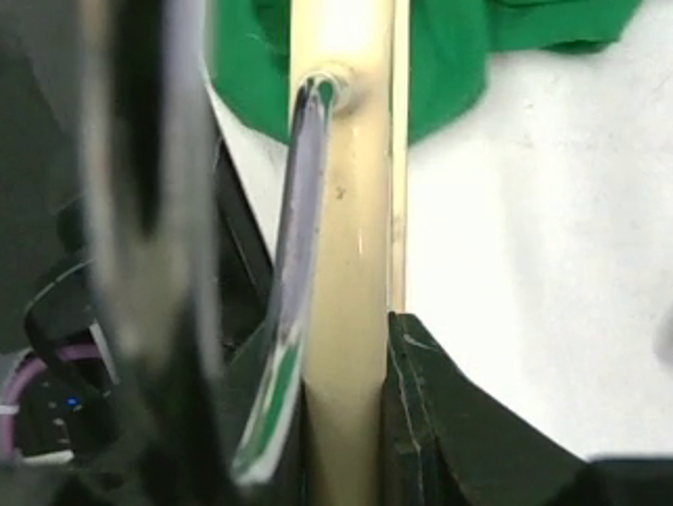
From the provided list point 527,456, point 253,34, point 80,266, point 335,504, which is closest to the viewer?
point 527,456

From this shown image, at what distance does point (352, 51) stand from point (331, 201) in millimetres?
19

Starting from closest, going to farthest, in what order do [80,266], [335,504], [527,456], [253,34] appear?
[527,456]
[335,504]
[253,34]
[80,266]

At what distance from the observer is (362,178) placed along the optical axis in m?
0.10

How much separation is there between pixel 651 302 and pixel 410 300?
0.332 feet

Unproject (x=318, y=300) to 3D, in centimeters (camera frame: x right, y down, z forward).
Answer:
(-0.2, 0.6, 10.4)

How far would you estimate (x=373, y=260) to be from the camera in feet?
0.34

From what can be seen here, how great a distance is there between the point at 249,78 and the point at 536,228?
132mm

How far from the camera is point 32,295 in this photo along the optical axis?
0.37 m

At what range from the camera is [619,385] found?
1.177 ft

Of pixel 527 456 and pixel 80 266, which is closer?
pixel 527 456

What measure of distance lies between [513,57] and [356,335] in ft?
0.80

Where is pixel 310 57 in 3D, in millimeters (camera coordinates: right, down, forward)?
(-3, -24, 101)

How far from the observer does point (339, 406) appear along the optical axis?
106mm

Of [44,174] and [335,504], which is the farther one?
[44,174]

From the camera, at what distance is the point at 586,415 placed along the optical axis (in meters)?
0.36

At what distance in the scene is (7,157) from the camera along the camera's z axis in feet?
1.16

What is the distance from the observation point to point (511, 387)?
14.33 inches

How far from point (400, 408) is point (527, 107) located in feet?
0.83

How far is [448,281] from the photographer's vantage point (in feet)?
1.16

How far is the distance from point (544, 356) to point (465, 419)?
278 millimetres

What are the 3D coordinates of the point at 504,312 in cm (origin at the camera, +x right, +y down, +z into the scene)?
(7.2, 2.5, 35.4)
